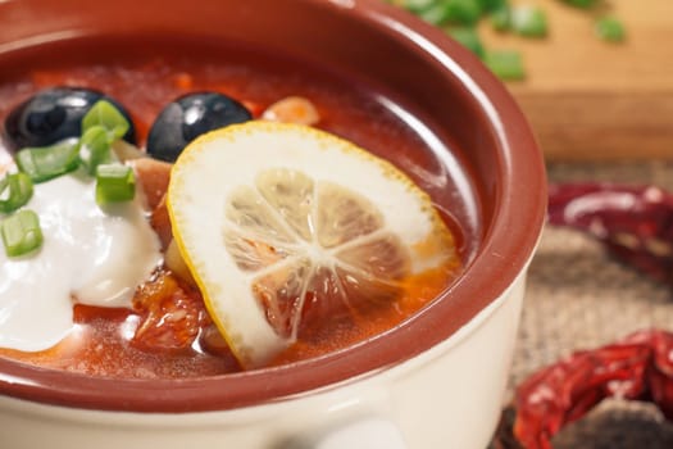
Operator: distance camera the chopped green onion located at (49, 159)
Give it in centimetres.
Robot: 34.0 centimetres.
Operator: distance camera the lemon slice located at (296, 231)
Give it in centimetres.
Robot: 32.0 centimetres.
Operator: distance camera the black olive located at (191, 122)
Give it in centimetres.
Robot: 34.9 centimetres.
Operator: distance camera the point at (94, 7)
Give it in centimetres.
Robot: 39.4 centimetres.
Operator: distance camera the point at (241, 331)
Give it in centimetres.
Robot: 30.5 centimetres.
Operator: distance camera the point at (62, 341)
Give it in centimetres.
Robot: 31.4 centimetres.
